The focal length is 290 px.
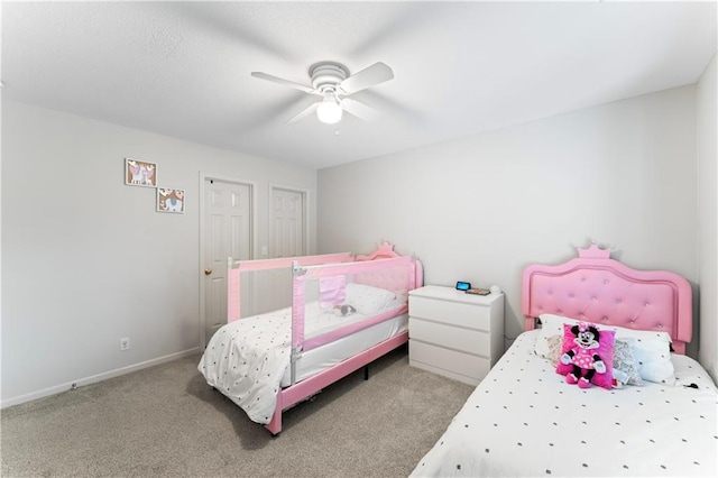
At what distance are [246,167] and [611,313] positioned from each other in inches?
155

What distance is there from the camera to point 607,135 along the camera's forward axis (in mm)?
2332

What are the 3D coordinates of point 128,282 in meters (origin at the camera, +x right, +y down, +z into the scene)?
(-2.24, 0.42, 2.84)

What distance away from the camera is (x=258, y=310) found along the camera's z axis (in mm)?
2666

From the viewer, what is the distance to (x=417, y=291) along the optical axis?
3025mm

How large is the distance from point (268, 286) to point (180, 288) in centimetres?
120

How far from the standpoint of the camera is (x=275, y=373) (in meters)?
1.91

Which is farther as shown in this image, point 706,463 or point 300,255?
point 300,255

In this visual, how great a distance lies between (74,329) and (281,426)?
82.5 inches

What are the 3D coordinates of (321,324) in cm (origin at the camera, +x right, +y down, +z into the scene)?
(-29, 67, 228)

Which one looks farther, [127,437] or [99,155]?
[99,155]

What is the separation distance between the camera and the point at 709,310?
5.93 ft

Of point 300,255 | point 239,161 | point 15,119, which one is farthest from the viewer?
point 300,255

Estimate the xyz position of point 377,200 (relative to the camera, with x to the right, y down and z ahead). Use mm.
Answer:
(243, -507, 3842)

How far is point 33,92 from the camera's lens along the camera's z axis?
2139 millimetres

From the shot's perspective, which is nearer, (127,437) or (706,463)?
(706,463)

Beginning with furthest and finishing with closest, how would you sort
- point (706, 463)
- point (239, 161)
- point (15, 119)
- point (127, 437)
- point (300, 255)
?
point (300, 255), point (239, 161), point (15, 119), point (127, 437), point (706, 463)

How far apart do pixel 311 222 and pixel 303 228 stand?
154 millimetres

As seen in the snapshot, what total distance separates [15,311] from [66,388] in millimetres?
770

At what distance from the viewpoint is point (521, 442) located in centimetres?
114

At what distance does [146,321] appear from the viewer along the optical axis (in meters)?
2.96

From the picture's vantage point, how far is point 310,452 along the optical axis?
179cm

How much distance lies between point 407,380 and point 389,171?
239 centimetres
